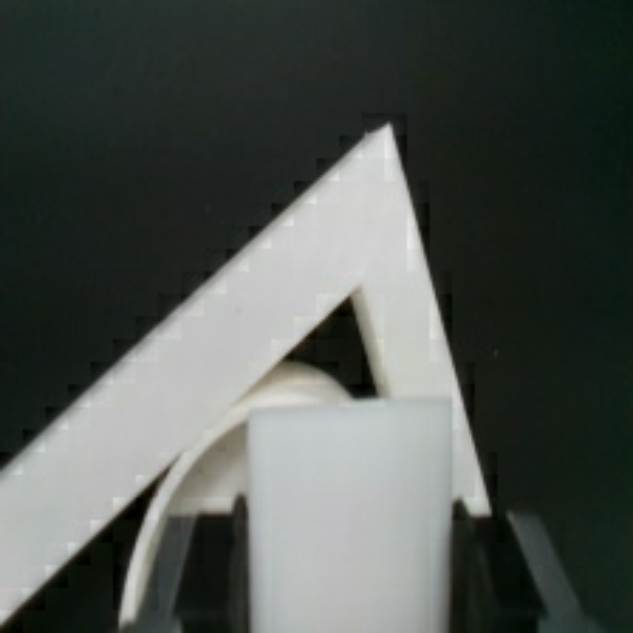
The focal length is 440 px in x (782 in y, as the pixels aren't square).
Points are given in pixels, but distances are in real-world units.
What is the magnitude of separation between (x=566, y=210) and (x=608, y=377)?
4.5 cm

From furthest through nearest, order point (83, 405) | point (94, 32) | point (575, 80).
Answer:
point (575, 80)
point (94, 32)
point (83, 405)

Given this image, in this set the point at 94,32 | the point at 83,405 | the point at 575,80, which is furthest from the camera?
the point at 575,80

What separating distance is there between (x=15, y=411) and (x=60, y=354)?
1.9 centimetres

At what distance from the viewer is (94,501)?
0.129m

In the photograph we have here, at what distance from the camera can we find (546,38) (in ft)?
0.558

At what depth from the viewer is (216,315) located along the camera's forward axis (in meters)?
0.130

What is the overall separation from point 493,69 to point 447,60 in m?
0.018

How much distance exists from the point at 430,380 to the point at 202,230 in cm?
8.3

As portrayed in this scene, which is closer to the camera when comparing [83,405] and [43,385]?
[83,405]

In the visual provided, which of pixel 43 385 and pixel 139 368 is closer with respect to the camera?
pixel 139 368

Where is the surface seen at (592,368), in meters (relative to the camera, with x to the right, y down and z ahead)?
(0.112, 0.013, 0.185)

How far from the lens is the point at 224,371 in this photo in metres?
0.131

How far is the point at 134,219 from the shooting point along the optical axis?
15.3cm

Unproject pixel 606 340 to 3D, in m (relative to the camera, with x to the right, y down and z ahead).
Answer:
(0.118, 0.007, 0.185)

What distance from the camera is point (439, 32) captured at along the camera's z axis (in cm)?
16.4

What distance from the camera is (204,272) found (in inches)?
6.22

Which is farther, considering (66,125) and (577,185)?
(577,185)

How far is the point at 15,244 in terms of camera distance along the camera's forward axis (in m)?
0.148

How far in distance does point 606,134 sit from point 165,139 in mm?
168

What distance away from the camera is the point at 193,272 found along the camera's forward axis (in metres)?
0.157

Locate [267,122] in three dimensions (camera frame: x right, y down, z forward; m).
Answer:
(-0.019, -0.037, 0.157)

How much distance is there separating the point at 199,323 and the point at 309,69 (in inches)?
2.58
